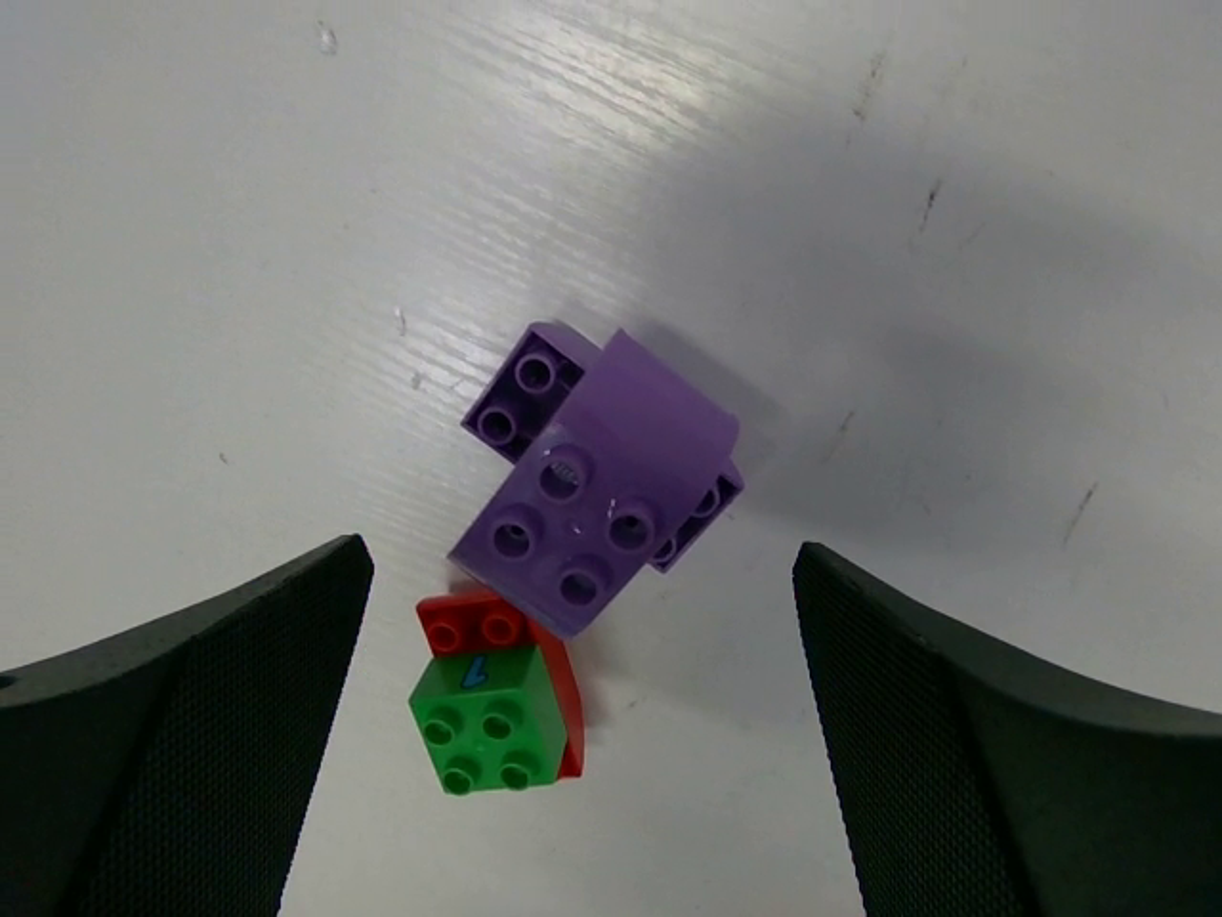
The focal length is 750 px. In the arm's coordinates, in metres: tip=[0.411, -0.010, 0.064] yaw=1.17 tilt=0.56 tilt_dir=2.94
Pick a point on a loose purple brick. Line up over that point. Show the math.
Loose purple brick: at (602, 476)
Spot straight below the gripper: (578, 552)
Gap right in the image ≈ 0.006 m
Gap up in the image ≈ 0.018 m
Image right, in the arm's axes = (cos(yaw), sin(yaw)) = (cos(1.17), sin(1.17)) = (0.390, 0.921)
Image up, in the arm's axes = (-sin(yaw), cos(yaw)) = (-0.921, 0.390)
Move = gap right × image right + gap up × image up = 0.006 × (0.390, 0.921) + 0.018 × (-0.921, 0.390) = (-0.014, 0.013) m
New position = tip + move = (0.411, -0.010) + (-0.014, 0.013) = (0.397, 0.003) m
Length of the move = √((-0.014)² + 0.013²) = 0.019 m
Lined up before moving (within 0.02 m)? 0.019 < 0.02, so yes
